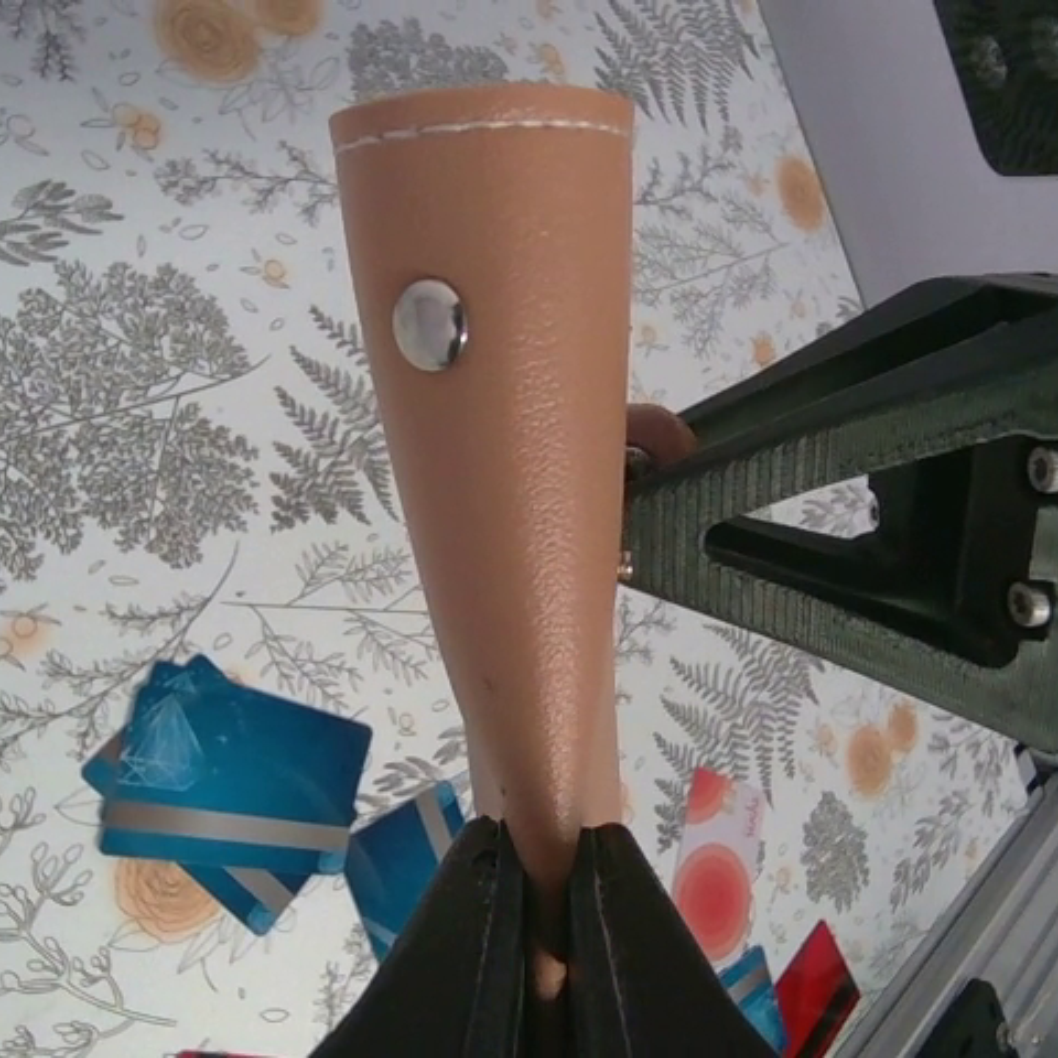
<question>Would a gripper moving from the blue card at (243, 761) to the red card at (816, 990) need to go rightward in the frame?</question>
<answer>yes</answer>
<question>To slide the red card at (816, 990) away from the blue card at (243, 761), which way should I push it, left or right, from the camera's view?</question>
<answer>right</answer>
